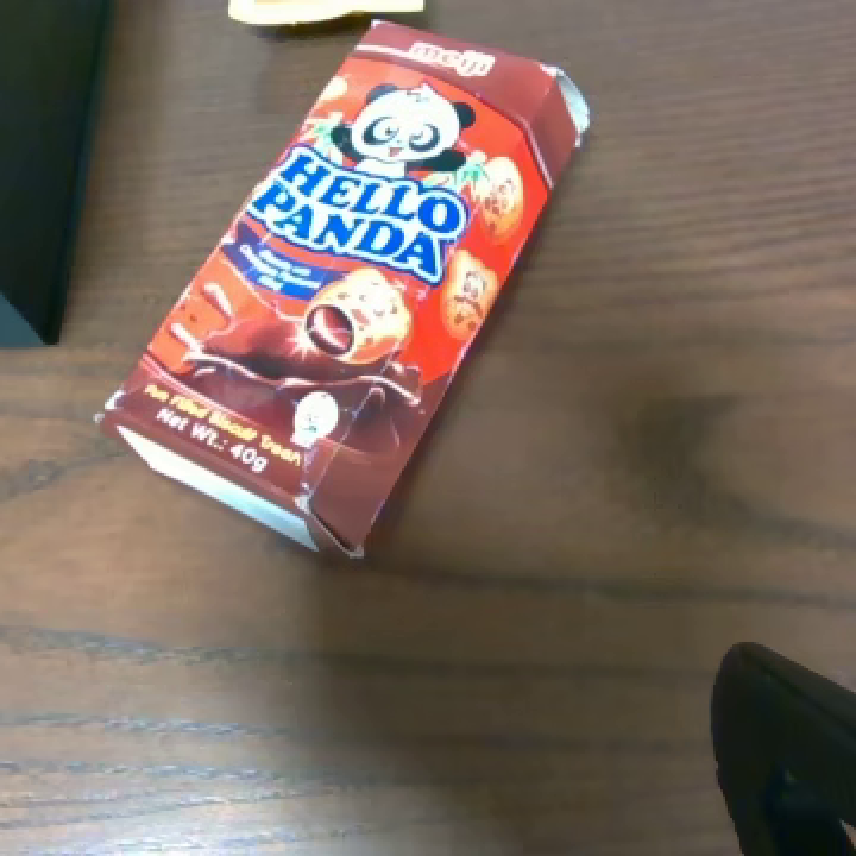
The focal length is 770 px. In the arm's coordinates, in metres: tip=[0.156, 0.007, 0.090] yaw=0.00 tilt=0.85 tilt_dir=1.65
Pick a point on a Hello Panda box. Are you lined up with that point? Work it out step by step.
Hello Panda box: pixel (277, 400)
Going straight down, the gripper lands at: (363, 737)
Gap right in the picture: about -0.017 m
Gap up in the picture: about 0.071 m
Picture right, in the arm's axes = (cos(yaw), sin(yaw)) = (cos(0.00), sin(0.00)) = (1.000, 0.000)
Picture up, in the arm's axes = (-sin(yaw), cos(yaw)) = (0.000, 1.000)
Move = gap right * picture right + gap up * picture up = -0.017 * (1.000, 0.000) + 0.071 * (0.000, 1.000) = (-0.017, 0.071) m
New position = tip + move = (0.156, 0.007) + (-0.017, 0.071) = (0.139, 0.078) m
Length of the move = sqrt((-0.017)^2 + 0.071^2) = 0.073 m
Lined up (within 0.02 m)? 0.073 >= 0.02, so no
